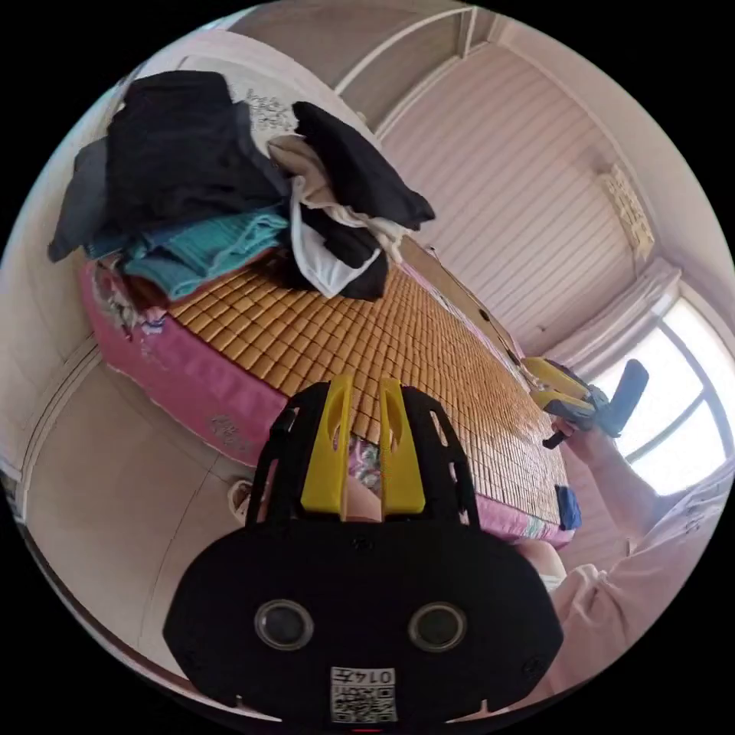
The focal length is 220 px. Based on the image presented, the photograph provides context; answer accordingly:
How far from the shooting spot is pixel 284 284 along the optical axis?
33.4cm

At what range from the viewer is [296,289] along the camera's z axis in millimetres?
355

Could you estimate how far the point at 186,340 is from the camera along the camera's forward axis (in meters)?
0.204
